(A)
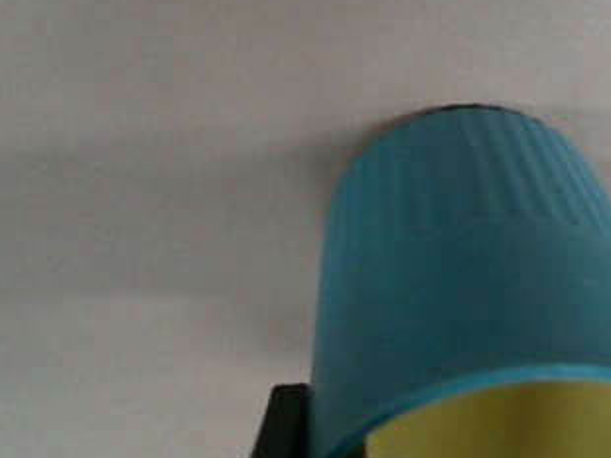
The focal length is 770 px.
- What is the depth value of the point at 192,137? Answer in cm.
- 19.5 centimetres
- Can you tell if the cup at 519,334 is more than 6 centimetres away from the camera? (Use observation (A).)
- yes
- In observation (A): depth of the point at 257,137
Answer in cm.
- 19.4 centimetres
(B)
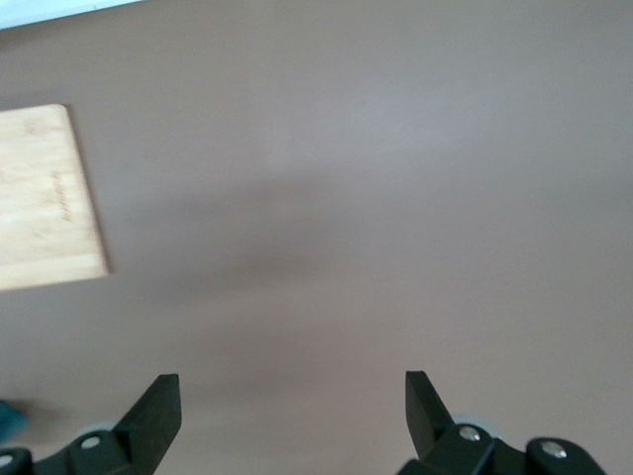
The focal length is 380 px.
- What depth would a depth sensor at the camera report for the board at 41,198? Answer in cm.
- 52.6 centimetres
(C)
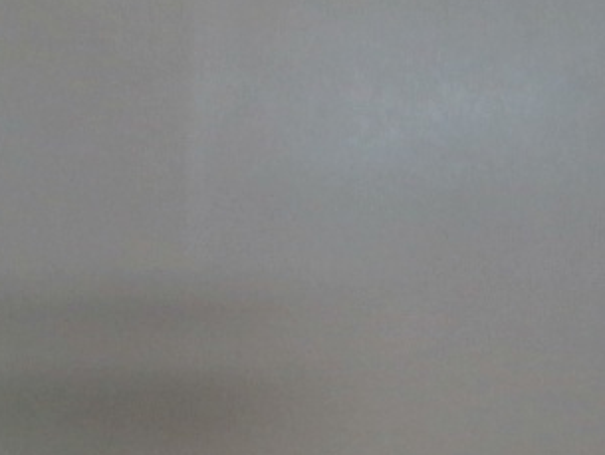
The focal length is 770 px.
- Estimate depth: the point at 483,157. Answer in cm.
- 63.6 centimetres
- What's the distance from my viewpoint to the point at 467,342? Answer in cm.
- 64.6 centimetres
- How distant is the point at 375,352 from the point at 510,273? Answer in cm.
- 13.2 centimetres
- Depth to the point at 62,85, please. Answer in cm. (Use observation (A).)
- 18.9 centimetres
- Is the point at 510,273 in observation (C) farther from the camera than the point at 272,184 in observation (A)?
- yes
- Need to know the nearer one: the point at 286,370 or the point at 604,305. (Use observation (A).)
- the point at 604,305
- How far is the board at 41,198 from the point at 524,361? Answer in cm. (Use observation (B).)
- 73.3 centimetres
